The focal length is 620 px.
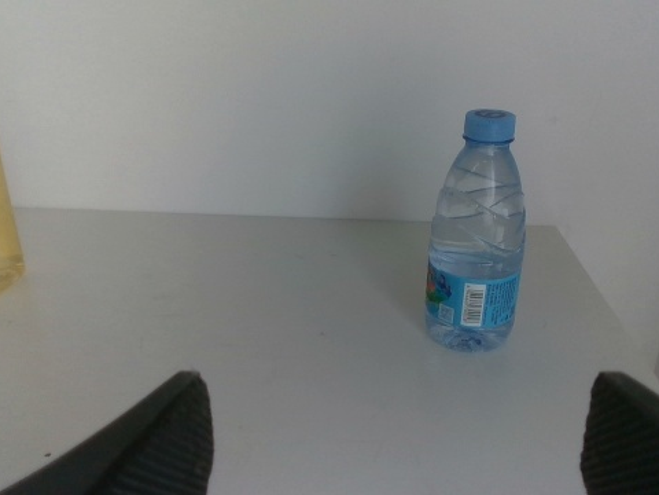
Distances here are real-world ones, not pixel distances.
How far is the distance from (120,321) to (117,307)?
0.79 inches

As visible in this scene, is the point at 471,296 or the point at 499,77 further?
the point at 499,77

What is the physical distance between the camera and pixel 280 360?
0.438 metres

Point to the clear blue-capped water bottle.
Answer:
(475, 235)

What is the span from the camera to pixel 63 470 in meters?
0.082

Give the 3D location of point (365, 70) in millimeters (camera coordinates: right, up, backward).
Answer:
(35, 168, -590)

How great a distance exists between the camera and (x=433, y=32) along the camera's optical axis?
570mm

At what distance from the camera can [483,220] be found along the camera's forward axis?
0.399m

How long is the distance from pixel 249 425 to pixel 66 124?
1.309ft

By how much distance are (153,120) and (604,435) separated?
0.584 meters

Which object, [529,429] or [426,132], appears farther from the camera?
[426,132]

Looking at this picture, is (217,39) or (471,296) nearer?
(471,296)

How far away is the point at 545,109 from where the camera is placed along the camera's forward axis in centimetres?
59.8

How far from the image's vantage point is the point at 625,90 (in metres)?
0.584

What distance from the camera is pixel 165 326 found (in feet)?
1.558

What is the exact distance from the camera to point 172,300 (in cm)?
51.1

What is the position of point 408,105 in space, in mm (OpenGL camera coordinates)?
(77, 139, -604)

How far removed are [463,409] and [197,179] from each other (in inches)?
15.03
